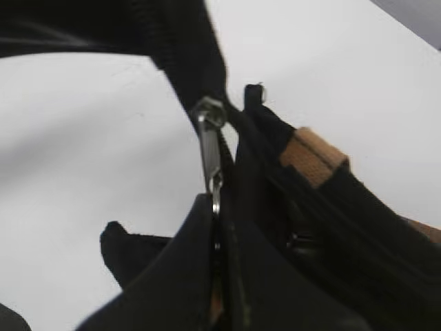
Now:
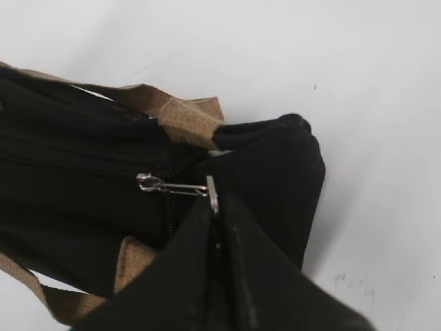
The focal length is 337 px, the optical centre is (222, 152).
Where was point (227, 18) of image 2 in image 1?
[377, 107]
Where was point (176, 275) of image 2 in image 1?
on the gripper
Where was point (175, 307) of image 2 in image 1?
on the gripper
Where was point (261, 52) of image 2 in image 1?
[408, 154]
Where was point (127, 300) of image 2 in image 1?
on the gripper
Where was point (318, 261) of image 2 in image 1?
out of view
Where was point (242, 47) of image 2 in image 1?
[388, 142]
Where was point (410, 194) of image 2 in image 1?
out of view
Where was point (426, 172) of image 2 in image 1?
out of view
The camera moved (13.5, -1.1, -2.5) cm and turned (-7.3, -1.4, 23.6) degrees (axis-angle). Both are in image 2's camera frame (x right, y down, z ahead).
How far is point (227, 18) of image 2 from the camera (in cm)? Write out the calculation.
Match in image 1: (377, 107)
Lens distortion: small
With the camera's turn undone = (377, 107) rotated by (7.3, 1.4, -23.6) degrees = (351, -1)
Disparity in x = 351 - 227 = 124 px
Pixels from centre = 351 - 222 = 129 px
Depth = (focal length · move right - pixels from centre · move ahead) / disparity = (337 · 13.5 - 129 · (-2.5)) / 124 = (4549.5 - (-322.5)) / 124 = 4872 / 124 = 39.3 cm
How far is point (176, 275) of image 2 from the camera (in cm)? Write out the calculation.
Match in image 1: it moves with the camera, so can't triangulate
Depth by eye ≈ 7.2 cm
